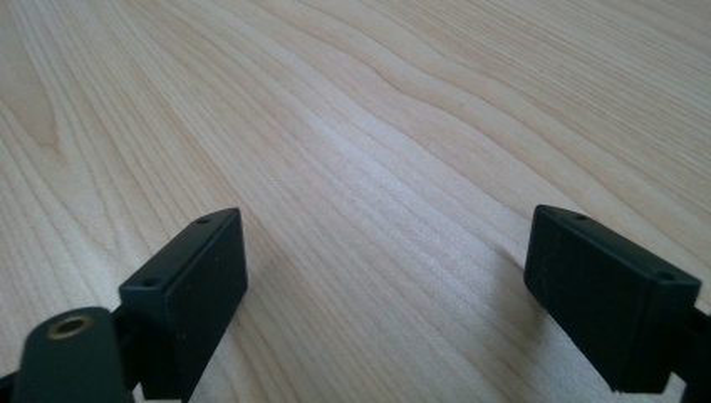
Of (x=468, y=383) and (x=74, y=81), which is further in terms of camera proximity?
(x=74, y=81)

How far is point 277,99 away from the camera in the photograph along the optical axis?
13.5 centimetres

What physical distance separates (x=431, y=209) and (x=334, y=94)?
0.057 metres

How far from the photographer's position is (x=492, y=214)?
4.45 inches

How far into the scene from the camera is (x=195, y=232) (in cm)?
7.4

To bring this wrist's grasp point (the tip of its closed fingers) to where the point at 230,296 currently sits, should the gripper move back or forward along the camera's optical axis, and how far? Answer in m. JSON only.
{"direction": "back", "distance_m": 0.033}

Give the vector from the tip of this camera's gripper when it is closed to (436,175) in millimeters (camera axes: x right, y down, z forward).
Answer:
(18, -17, 7)

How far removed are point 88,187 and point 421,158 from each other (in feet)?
0.358

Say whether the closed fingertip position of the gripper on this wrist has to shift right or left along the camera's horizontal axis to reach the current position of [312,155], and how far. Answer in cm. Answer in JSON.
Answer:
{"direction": "left", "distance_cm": 2.3}

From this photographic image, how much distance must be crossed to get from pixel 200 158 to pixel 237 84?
3.5 cm

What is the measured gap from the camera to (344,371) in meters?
0.091

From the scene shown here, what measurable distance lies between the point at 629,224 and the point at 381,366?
88 millimetres

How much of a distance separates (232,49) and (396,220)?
9.9cm

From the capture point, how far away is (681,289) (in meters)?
0.058

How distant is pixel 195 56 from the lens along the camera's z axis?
0.145 m

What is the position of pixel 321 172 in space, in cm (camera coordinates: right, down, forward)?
(-1.1, -1.0, 12.0)

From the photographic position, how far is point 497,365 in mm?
93

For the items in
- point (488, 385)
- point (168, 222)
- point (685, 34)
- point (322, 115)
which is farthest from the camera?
point (685, 34)

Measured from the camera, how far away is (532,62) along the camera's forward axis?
0.477 ft

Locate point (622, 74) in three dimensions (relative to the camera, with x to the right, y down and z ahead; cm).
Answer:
(10.6, -5.1, 14.3)

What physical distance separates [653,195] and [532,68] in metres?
0.063

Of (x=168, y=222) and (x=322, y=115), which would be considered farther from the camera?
(x=322, y=115)

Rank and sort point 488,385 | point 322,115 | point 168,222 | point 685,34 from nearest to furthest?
point 488,385 → point 168,222 → point 322,115 → point 685,34

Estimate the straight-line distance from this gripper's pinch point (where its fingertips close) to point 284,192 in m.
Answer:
0.033

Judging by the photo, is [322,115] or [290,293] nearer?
[290,293]

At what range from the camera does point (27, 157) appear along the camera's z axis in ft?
0.398

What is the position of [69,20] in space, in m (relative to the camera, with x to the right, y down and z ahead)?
(-0.122, -0.078, 0.155)
